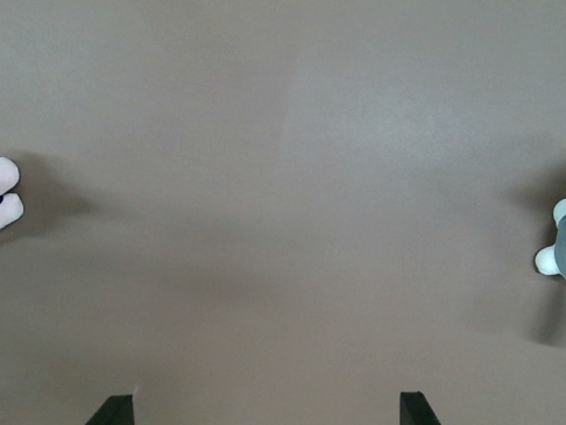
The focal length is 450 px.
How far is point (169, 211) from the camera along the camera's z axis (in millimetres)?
651

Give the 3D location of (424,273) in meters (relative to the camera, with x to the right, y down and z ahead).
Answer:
(0.204, 0.088, 0.639)

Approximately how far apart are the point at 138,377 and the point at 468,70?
0.653 m

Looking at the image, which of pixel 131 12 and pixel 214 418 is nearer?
pixel 131 12

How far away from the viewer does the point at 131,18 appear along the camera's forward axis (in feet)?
2.050

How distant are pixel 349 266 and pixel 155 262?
0.283 meters

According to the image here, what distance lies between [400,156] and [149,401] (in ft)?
1.721

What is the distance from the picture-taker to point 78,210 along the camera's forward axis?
0.659m

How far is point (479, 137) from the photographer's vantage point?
0.614m

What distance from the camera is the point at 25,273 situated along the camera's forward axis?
67.4cm

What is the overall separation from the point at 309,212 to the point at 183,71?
0.259 metres

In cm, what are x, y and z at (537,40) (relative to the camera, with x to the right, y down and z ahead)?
(33.8, -22.9, 59.6)

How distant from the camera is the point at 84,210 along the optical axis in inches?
25.92

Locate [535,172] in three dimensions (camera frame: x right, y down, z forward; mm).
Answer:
(350, -55, 614)

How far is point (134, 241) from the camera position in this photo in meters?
0.659

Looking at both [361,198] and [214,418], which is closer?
[361,198]

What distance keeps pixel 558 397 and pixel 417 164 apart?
41.3cm

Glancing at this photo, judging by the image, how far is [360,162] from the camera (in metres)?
0.628

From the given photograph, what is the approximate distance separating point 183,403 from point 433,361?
38.6 centimetres

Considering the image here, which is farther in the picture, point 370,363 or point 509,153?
point 370,363

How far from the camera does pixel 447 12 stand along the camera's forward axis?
1.968 feet
